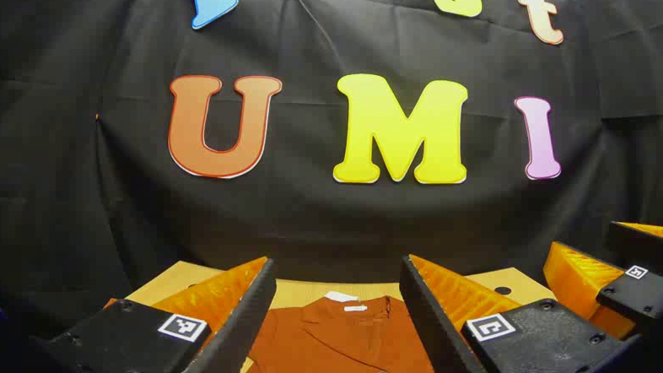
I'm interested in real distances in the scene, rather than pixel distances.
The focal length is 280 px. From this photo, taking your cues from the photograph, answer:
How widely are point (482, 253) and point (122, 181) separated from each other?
1.137 m

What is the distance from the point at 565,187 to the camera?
2.284ft

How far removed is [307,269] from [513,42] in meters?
1.054

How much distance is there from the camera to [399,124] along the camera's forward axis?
65.2 centimetres

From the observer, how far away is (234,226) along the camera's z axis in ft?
2.278

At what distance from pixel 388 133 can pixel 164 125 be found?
61.6cm

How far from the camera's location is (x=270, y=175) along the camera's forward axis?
2.193 ft

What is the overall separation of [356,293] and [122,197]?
2.550ft

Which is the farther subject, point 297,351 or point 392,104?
point 392,104

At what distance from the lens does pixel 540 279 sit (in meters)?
0.762

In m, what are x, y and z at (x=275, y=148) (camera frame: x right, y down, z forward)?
(-0.141, -0.104, 0.659)

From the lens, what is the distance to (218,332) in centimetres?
7.6

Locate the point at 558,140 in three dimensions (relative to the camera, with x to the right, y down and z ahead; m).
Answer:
(0.777, -0.142, 0.670)

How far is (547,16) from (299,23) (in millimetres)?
1017

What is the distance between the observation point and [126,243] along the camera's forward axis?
68.8 centimetres

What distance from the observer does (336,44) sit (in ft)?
2.037

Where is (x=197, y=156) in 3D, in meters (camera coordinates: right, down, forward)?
(-0.357, -0.079, 0.653)

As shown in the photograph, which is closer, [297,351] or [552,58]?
[297,351]

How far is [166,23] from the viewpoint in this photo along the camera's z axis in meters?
0.585

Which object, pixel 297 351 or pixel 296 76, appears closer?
pixel 297 351
